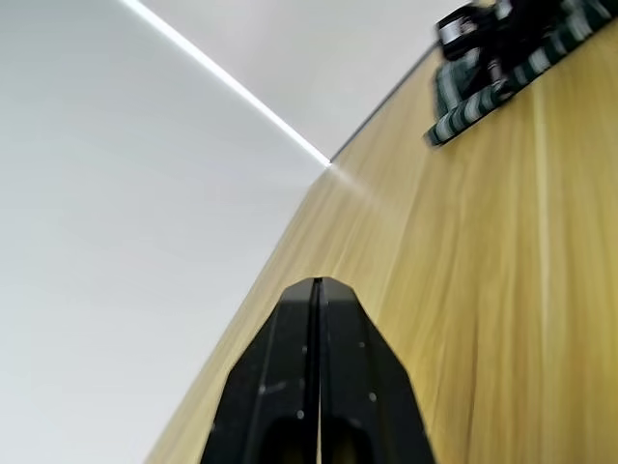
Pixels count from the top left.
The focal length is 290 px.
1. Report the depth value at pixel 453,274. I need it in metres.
0.208 m
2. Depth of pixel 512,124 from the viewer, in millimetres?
250 mm
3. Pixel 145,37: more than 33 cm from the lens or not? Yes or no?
yes
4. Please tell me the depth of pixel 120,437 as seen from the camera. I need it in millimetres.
531 mm
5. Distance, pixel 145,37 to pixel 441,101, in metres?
0.872 m
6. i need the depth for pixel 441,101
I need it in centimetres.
32.5 cm
